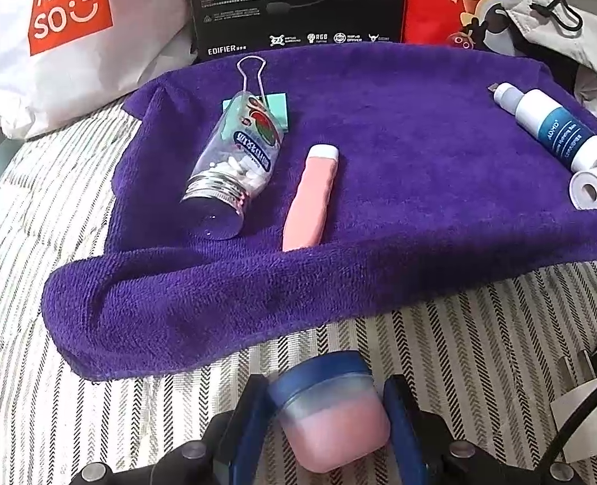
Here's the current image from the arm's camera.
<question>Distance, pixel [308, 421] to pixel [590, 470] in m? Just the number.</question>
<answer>0.124</answer>
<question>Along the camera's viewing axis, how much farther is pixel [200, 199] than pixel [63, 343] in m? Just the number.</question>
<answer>0.034</answer>
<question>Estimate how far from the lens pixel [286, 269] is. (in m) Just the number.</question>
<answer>0.113</answer>
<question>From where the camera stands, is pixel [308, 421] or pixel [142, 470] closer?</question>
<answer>pixel [142, 470]</answer>
